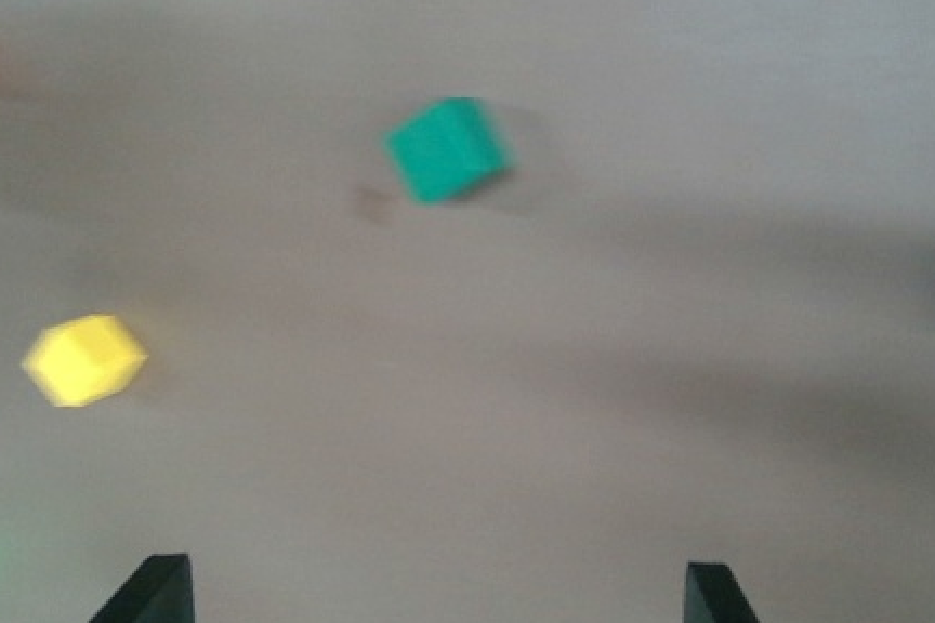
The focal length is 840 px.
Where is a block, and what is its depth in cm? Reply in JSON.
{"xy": [85, 358], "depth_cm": 66.5}
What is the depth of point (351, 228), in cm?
59.7
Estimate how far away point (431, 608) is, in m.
0.642
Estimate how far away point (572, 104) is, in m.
0.517
